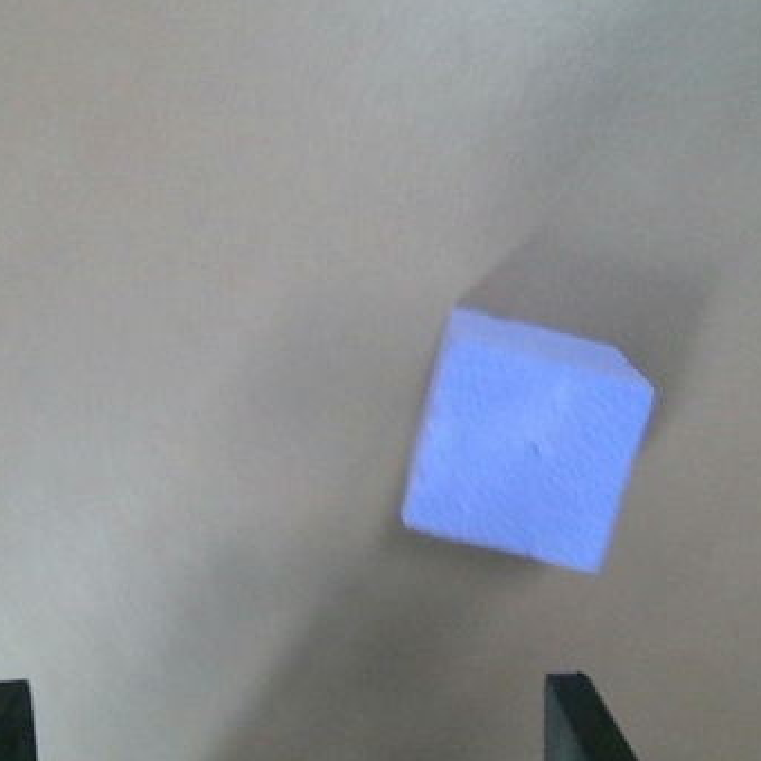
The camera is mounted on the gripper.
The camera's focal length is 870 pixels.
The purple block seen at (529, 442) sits 0.108 metres from the gripper's fingertips.
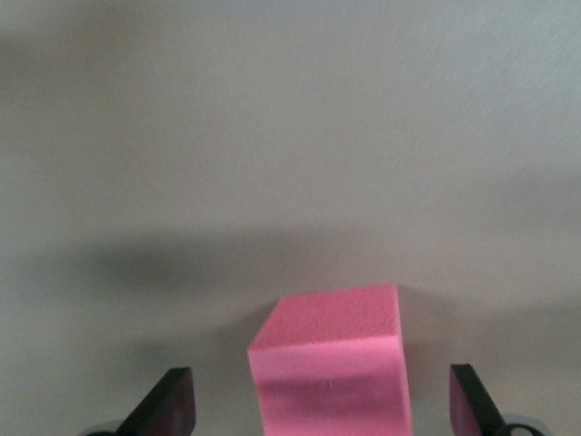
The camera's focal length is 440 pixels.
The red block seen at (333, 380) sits 0.007 metres from the gripper's fingertips.
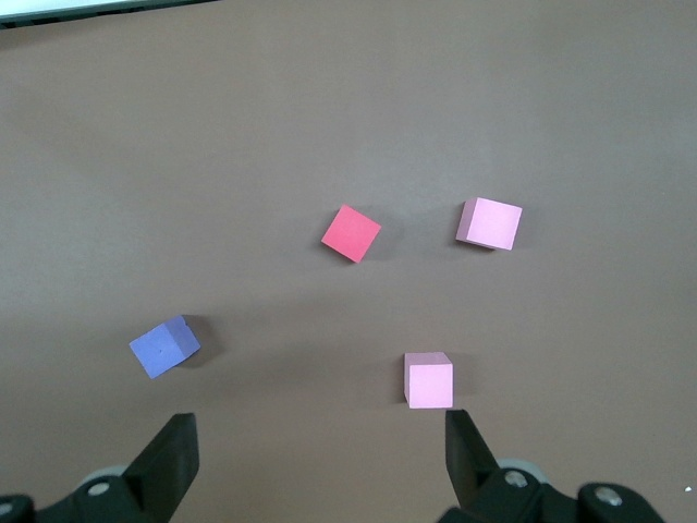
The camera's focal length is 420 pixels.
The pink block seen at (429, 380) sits 0.449 metres from the gripper's fingertips.
